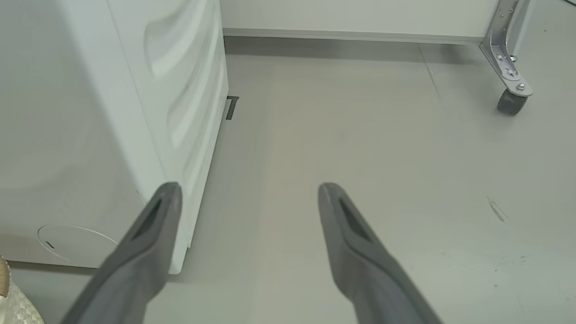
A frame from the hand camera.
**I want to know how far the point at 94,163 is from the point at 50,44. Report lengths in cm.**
About 11.0 cm.

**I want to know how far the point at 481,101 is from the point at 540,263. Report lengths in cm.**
About 40.1 cm.

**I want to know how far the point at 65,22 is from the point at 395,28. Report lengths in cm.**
About 75.6 cm.

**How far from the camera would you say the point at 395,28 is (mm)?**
About 833 mm.

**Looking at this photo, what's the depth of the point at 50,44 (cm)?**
About 21.5 cm.

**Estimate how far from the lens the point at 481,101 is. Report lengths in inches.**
About 31.6 in.

